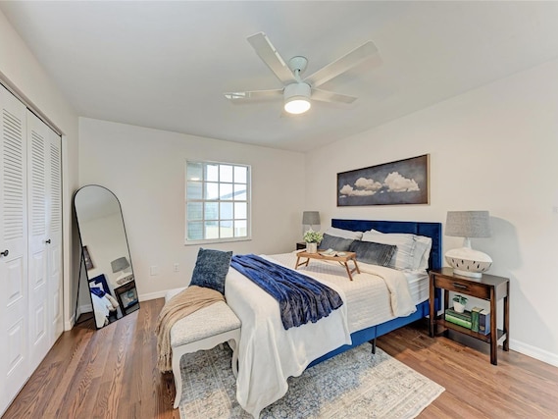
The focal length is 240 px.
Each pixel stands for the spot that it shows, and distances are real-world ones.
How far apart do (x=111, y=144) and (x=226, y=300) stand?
2.67 m

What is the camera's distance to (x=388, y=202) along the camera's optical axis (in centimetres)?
325

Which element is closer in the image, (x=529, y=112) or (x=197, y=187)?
(x=529, y=112)

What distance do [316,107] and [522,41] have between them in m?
1.68

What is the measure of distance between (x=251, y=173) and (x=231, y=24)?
2.79 meters

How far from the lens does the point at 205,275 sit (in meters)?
2.33

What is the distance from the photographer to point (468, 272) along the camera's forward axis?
2284 millimetres

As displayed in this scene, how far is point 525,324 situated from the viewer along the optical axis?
2.17 metres

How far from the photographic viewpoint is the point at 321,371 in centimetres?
192

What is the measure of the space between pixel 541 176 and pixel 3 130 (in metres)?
4.12

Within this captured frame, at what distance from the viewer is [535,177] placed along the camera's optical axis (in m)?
2.11

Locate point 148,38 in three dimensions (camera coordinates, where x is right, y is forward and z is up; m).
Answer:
(-0.92, 1.63, 1.20)

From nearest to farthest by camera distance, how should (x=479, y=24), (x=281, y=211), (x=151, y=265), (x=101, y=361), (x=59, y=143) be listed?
(x=479, y=24) < (x=101, y=361) < (x=59, y=143) < (x=151, y=265) < (x=281, y=211)

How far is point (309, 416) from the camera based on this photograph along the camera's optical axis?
1502mm

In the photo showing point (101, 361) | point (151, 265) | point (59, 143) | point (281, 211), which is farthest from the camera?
point (281, 211)

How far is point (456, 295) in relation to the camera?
2532mm

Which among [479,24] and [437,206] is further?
[437,206]

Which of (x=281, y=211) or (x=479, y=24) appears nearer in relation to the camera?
(x=479, y=24)

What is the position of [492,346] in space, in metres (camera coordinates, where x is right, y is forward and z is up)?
(1.78, 2.01, -1.15)

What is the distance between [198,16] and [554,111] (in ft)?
9.48

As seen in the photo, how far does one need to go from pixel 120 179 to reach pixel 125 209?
42 centimetres

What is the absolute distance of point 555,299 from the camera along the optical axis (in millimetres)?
2033

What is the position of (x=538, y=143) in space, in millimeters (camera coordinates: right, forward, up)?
(2250, 2100, 570)
